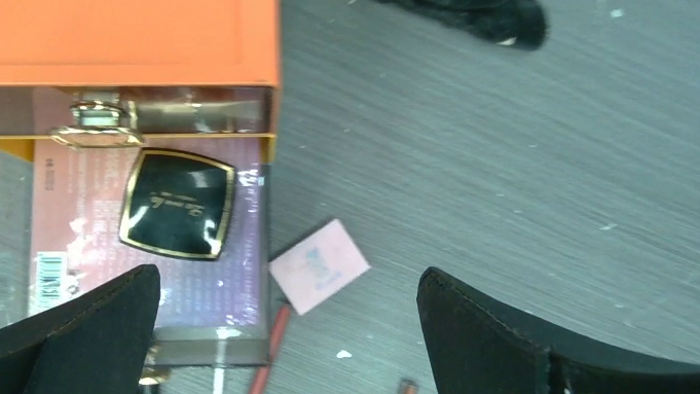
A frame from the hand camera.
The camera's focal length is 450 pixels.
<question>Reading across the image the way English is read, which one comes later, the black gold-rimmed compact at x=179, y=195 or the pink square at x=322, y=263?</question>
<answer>The pink square.</answer>
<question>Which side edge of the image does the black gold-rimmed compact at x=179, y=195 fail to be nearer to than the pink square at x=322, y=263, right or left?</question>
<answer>Right.</answer>
